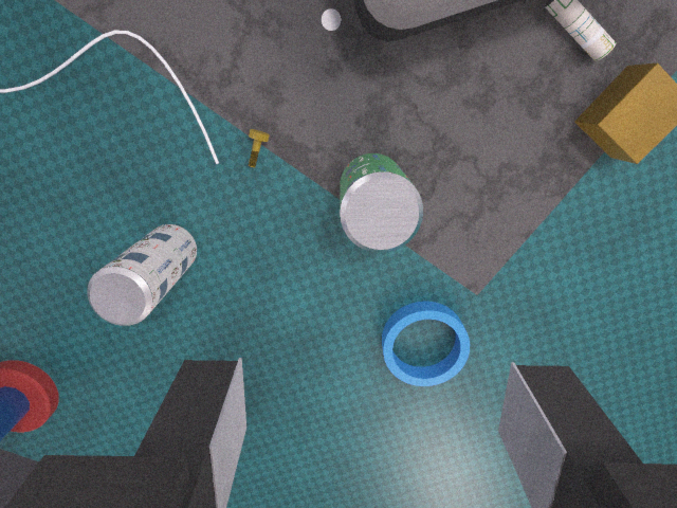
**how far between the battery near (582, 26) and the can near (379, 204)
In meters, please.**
Approx. 0.251 meters.

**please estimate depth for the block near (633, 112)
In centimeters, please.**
Approx. 41.1 centimeters.

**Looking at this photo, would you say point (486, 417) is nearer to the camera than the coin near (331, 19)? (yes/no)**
No.

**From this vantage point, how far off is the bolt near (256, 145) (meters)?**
Approx. 0.452 meters.

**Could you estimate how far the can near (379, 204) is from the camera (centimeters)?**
Approx. 36.1 centimeters.

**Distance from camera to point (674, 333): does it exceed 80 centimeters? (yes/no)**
No.

